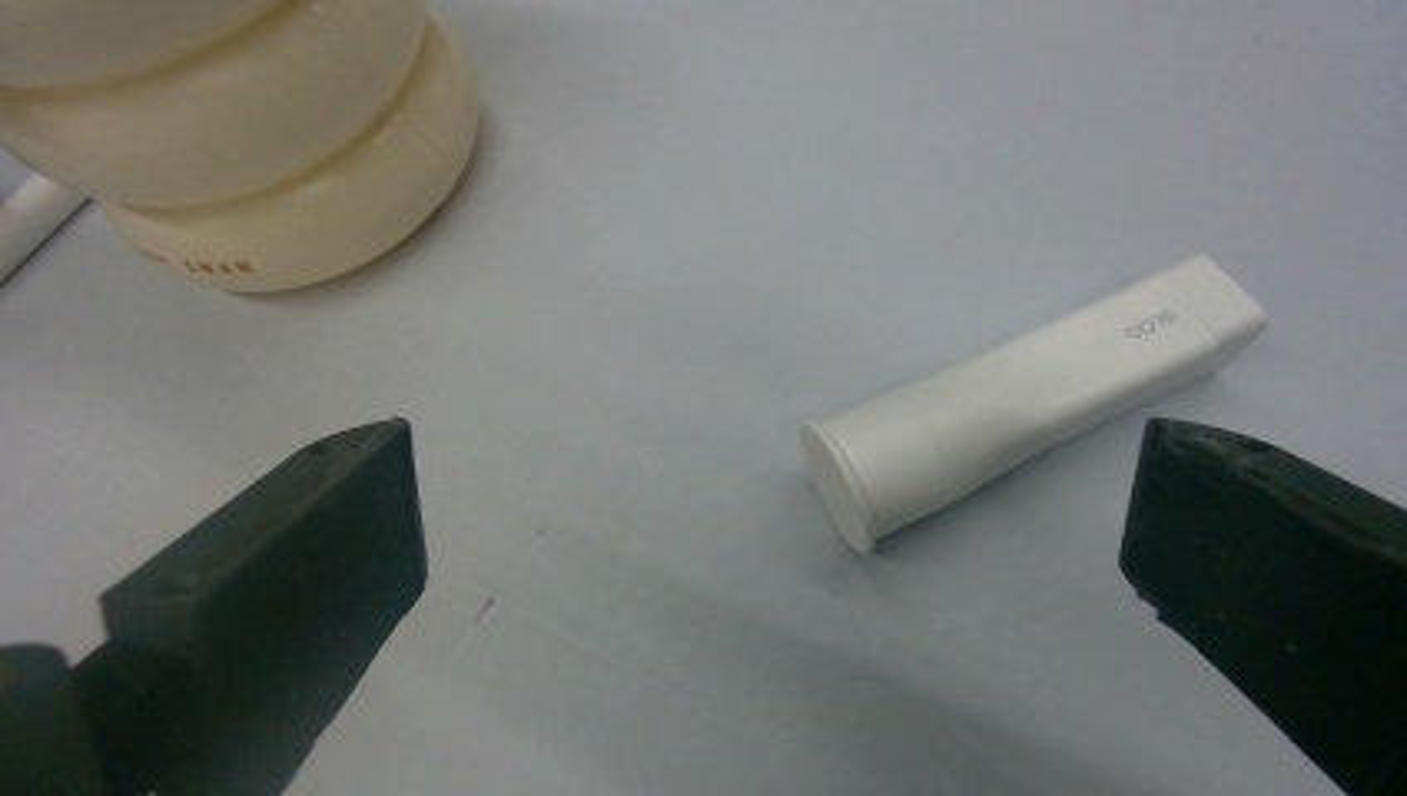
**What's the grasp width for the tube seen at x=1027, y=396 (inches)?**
0.8

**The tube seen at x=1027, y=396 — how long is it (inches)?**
3.4

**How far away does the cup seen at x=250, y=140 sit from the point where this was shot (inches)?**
5.8

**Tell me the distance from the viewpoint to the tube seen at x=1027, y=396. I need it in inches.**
4.9

